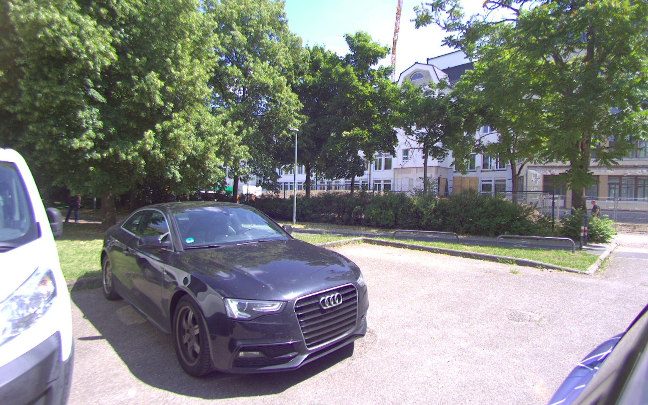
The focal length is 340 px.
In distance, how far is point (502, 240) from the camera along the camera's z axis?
11715mm

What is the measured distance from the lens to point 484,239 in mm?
12151

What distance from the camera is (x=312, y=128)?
1779 centimetres

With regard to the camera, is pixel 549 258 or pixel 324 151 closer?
pixel 549 258

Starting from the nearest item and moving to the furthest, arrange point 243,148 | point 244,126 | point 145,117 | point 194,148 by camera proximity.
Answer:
point 145,117 < point 194,148 < point 243,148 < point 244,126

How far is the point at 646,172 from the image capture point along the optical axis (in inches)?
1331

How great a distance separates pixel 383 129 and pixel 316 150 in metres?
4.66

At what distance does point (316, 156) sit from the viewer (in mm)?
19845

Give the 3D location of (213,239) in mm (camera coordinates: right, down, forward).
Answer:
(-1487, 543, 4675)

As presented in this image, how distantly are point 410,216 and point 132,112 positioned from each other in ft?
37.8

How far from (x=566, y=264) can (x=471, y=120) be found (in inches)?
381

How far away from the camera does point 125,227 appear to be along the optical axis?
472 cm

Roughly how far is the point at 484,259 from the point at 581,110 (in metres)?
6.88

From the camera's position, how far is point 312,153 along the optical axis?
62.9ft

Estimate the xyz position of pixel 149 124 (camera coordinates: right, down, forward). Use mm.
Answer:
(-5434, -2280, 10699)

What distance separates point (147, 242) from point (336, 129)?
14750 millimetres

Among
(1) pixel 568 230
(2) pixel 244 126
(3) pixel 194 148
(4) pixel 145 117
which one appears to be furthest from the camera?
(2) pixel 244 126

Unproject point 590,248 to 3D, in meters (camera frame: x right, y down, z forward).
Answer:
(8.33, 1.48, 10.30)

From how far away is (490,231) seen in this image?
13583 millimetres

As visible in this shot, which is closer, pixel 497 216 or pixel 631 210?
pixel 497 216

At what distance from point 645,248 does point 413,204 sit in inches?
309

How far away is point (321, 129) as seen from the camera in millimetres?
18557

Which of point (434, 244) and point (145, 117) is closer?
point (434, 244)
